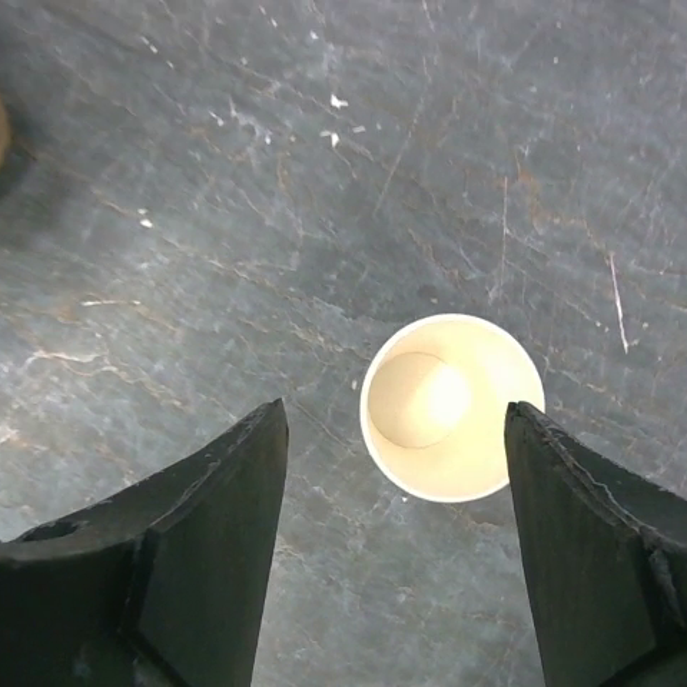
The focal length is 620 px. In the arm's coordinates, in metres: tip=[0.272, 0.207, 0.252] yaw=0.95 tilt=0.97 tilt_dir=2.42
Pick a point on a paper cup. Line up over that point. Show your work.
Paper cup: pixel (452, 368)
Going straight down, the gripper lands at: (340, 401)
Error right in the image ≈ 0.071 m
Error up in the image ≈ 0.020 m
Image right, in the arm's axes = (cos(yaw), sin(yaw)) = (cos(0.95), sin(0.95)) = (0.582, 0.813)
Image up, in the arm's axes = (-sin(yaw), cos(yaw)) = (-0.813, 0.582)
Move = error right × image right + error up × image up = 0.071 × (0.582, 0.813) + 0.020 × (-0.813, 0.582) = (0.025, 0.069) m
Goal = tip + move = (0.272, 0.207) + (0.025, 0.069) = (0.297, 0.276) m
Distance to move = √(0.025² + 0.069²) = 0.073 m
Lined up before the move (within 0.02 m)? 0.073 ≥ 0.02, so no
